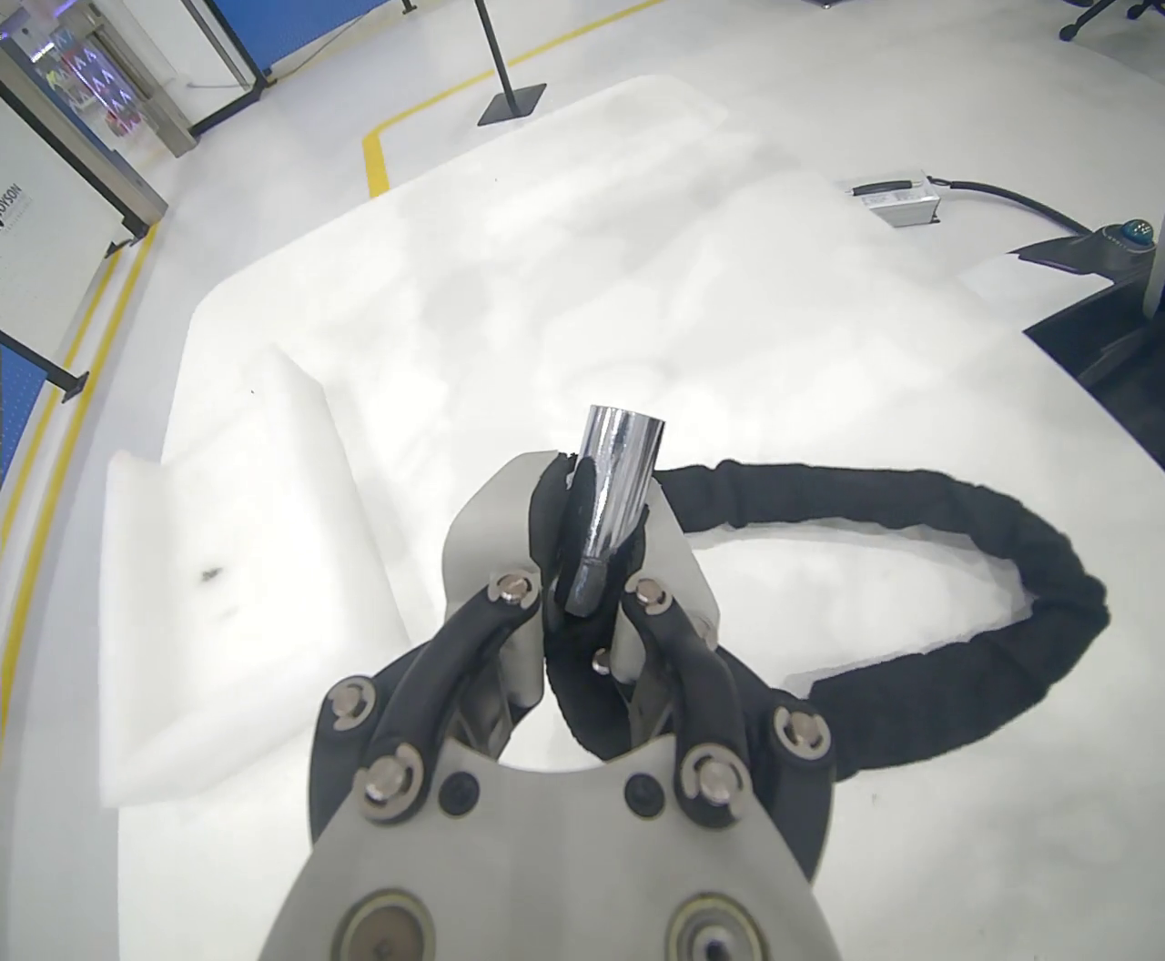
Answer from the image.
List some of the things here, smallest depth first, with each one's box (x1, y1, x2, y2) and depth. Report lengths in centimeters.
white foam block: [100, 350, 410, 806], 27.5 cm
white power adapter box: [840, 171, 940, 228], 100.7 cm
black stanchion post: [475, 0, 546, 126], 189.2 cm

